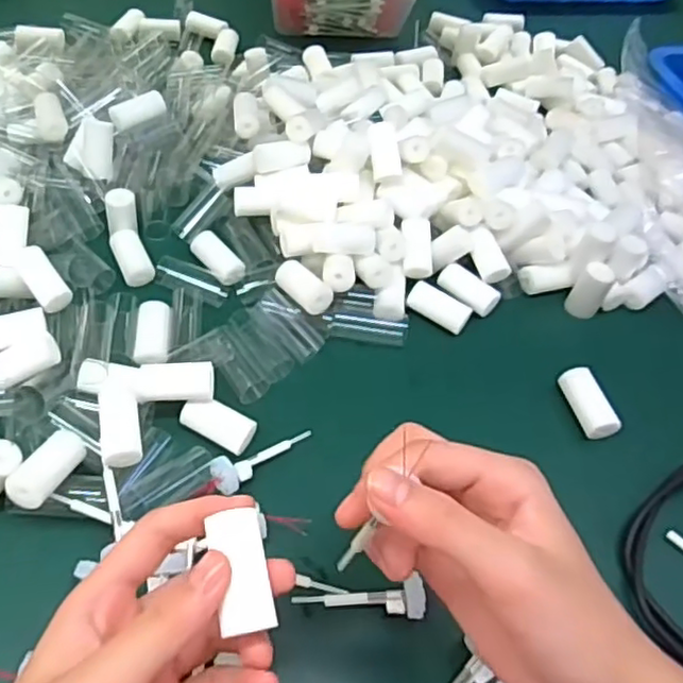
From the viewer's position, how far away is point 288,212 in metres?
0.460

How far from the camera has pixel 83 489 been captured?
35.8cm

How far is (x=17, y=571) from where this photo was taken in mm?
353

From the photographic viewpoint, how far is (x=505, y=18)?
0.725m

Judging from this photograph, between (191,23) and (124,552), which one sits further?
(191,23)

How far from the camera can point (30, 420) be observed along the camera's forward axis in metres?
0.374

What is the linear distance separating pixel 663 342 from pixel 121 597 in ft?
1.336

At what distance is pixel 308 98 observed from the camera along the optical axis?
1.833 ft

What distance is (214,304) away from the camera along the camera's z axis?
1.484 feet

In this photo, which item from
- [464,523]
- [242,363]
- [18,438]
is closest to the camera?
[464,523]

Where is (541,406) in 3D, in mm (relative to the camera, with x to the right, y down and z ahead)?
(125, 39, 448)

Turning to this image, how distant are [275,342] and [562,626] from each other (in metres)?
0.239

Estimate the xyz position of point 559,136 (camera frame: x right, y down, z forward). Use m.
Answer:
(0.185, -0.175, 0.583)

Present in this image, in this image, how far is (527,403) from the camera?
450 millimetres

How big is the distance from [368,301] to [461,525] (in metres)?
0.243

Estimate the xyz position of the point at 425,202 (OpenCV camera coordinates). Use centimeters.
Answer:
(6.1, -10.3, 49.9)

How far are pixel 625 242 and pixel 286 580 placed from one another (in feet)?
1.226

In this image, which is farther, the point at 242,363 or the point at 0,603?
the point at 242,363

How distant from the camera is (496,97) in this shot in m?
0.632

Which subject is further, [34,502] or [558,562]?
[34,502]

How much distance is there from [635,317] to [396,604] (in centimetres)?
28.7

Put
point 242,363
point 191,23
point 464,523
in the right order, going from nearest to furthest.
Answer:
point 464,523 → point 242,363 → point 191,23
